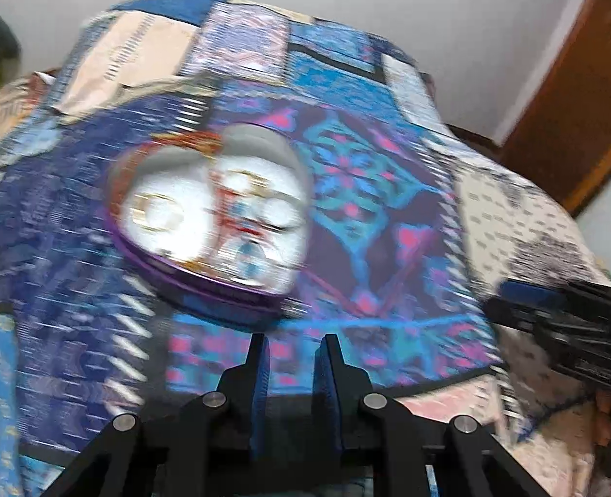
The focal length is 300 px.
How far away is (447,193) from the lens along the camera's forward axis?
22.0 centimetres

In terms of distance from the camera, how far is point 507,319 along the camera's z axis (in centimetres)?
16.0

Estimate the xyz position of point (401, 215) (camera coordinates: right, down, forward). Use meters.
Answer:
(0.064, -0.023, 0.193)

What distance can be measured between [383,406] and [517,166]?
7.282 ft

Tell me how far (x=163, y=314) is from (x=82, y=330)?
0.132 ft

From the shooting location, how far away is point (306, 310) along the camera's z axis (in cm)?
13.9

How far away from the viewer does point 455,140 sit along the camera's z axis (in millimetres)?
494

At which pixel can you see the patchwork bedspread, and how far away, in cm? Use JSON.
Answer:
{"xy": [368, 209], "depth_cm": 18.5}

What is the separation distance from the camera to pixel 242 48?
0.44 metres

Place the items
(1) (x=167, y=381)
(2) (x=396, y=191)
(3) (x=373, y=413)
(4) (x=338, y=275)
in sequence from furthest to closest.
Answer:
1. (2) (x=396, y=191)
2. (4) (x=338, y=275)
3. (1) (x=167, y=381)
4. (3) (x=373, y=413)

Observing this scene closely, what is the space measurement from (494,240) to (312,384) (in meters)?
0.21

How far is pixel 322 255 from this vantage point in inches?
6.31

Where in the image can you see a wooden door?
(587, 102)

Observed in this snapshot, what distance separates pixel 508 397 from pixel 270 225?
0.17 meters

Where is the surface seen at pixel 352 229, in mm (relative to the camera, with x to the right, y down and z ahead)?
(28, -11, 176)

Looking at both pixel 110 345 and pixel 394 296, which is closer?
pixel 110 345

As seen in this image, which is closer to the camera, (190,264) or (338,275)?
(190,264)

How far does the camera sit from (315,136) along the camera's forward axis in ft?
0.67

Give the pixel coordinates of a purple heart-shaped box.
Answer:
(218,291)

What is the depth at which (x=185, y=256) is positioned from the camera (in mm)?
105
